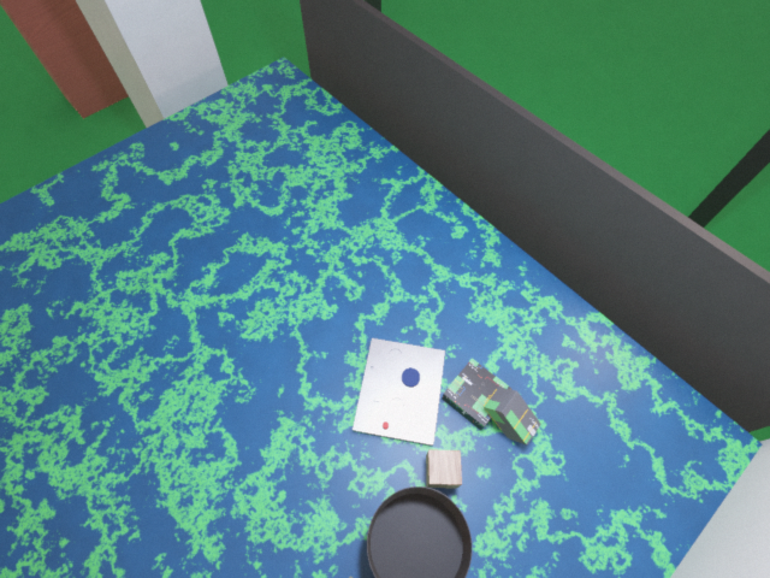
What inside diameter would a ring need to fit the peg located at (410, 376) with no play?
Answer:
Approx. 37mm.
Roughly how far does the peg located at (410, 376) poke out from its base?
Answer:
Approx. 9mm.
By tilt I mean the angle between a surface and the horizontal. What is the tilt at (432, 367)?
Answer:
Approx. 0°.
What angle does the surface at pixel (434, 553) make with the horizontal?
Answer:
Approx. 0°.
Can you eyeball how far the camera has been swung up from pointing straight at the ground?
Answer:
Approx. 29°.
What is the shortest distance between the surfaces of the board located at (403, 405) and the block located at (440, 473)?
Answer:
Approx. 15mm.
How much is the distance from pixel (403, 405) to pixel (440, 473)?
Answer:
Approx. 144mm.
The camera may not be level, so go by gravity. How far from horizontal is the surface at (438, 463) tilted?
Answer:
Approx. 0°.
